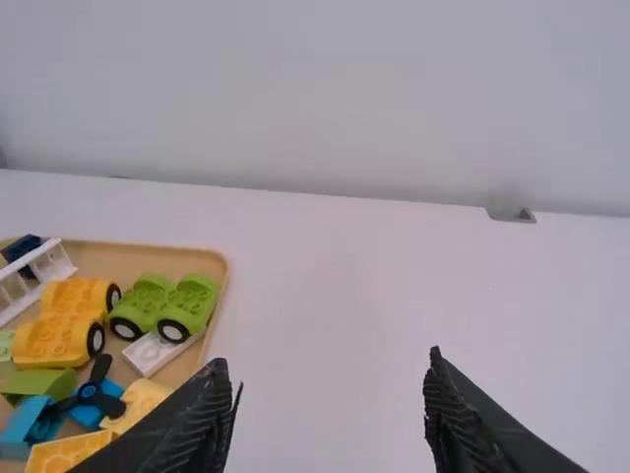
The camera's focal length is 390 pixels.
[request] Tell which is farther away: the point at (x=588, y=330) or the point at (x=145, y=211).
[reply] the point at (x=145, y=211)
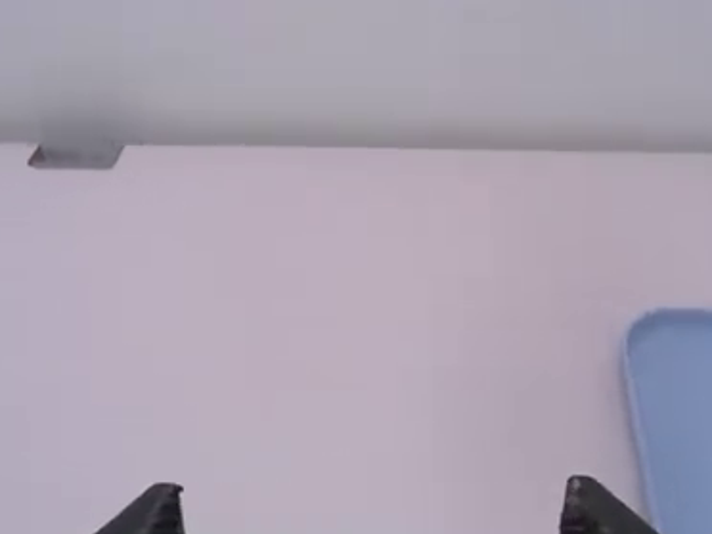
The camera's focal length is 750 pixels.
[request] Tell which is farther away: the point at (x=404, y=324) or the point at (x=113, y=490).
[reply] the point at (x=404, y=324)
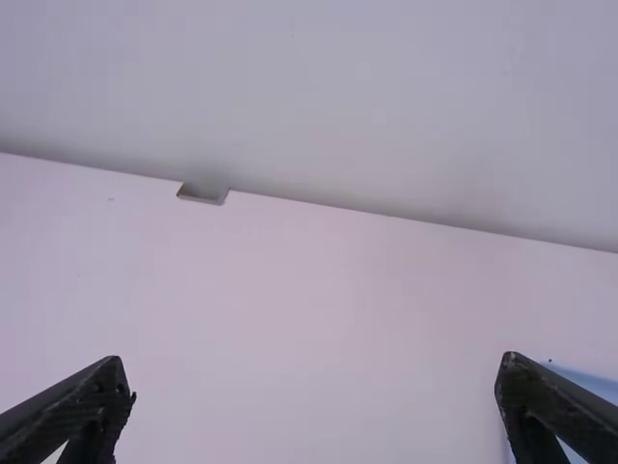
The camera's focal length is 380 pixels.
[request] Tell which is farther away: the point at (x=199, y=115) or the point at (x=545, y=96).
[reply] the point at (x=199, y=115)
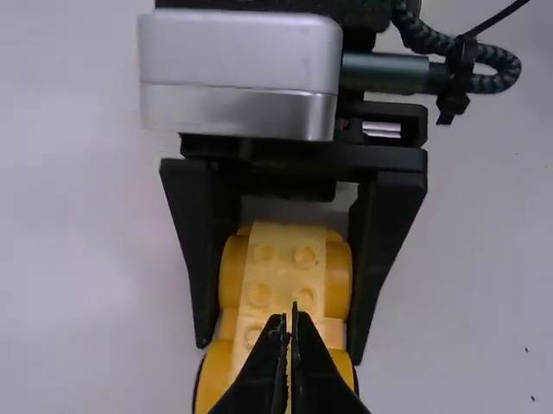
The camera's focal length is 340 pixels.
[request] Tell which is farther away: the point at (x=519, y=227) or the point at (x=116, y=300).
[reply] the point at (x=519, y=227)
